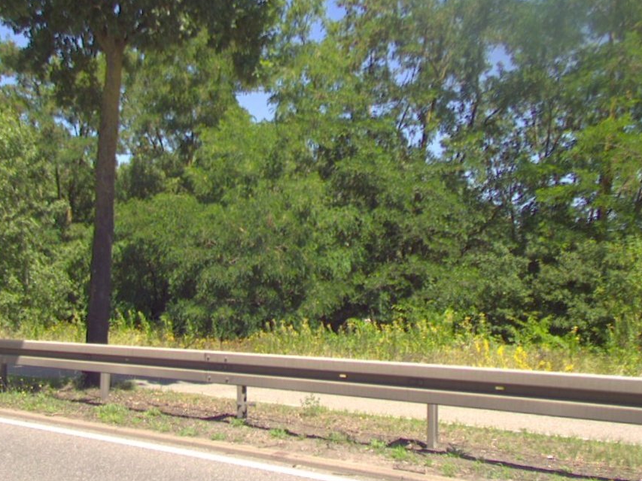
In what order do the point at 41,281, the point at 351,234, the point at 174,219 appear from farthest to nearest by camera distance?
the point at 41,281, the point at 351,234, the point at 174,219

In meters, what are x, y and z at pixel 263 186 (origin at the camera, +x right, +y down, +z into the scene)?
(-1.65, -1.45, 20.92)

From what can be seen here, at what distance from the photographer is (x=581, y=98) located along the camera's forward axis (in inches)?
857

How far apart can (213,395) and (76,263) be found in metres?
16.8

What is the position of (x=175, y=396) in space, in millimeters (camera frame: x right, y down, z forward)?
(-1844, 1934, 9335)

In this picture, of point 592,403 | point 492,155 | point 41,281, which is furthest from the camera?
point 492,155

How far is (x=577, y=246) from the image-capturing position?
18.6 m

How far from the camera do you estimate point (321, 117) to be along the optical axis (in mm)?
20792

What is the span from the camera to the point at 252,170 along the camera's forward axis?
2008 cm

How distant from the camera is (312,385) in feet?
21.5

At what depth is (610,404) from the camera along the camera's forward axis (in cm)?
533

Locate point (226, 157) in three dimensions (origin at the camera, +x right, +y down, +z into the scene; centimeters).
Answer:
(-279, -237, 2201)

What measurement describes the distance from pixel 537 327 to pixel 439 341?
3811 mm

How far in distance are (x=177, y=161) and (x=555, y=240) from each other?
1463 centimetres

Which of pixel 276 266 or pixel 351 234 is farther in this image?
pixel 351 234

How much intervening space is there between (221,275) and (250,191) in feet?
13.1

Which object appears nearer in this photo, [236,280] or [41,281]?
[236,280]

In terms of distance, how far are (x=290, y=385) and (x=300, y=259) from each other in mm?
11687

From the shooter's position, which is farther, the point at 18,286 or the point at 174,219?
the point at 18,286

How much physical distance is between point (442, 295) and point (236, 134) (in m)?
7.45

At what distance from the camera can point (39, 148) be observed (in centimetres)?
2685

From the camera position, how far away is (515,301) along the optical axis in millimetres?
18665

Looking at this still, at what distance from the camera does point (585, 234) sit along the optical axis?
20.3 meters
